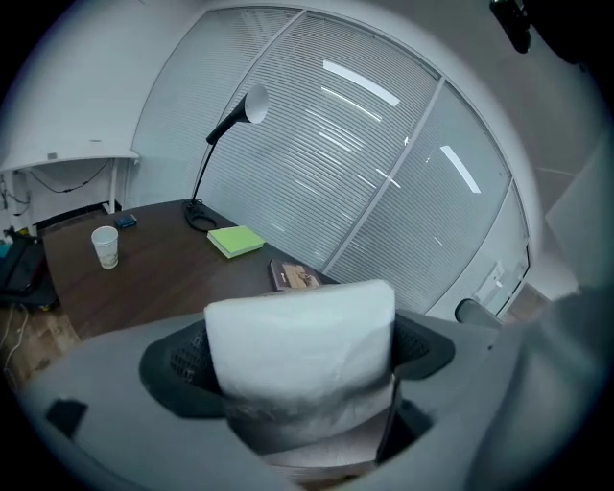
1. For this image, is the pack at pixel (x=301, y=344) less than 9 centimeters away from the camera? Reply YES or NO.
YES
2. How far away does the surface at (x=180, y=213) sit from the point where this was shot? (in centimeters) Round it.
56
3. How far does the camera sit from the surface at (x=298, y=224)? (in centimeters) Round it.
85
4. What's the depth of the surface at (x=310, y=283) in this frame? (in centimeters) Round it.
62
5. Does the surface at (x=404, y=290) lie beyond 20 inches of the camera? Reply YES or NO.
YES
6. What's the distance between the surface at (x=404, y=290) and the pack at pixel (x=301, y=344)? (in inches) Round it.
48
